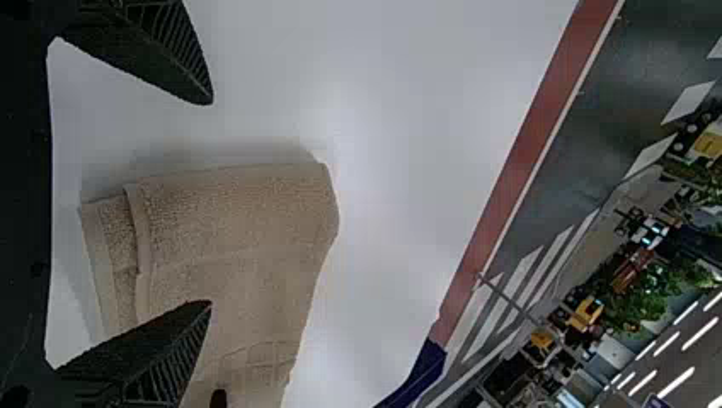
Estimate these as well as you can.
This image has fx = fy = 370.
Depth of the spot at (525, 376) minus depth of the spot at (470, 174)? by 737.2 centimetres
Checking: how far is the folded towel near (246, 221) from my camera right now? It's roughly 27.2 centimetres from the lens.
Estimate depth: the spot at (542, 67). That's 46.1 centimetres.
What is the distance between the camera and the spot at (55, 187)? Around 20.1 centimetres.
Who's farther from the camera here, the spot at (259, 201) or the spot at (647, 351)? The spot at (647, 351) is further.
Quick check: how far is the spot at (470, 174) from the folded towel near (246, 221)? Somewhere around 33.0 centimetres.
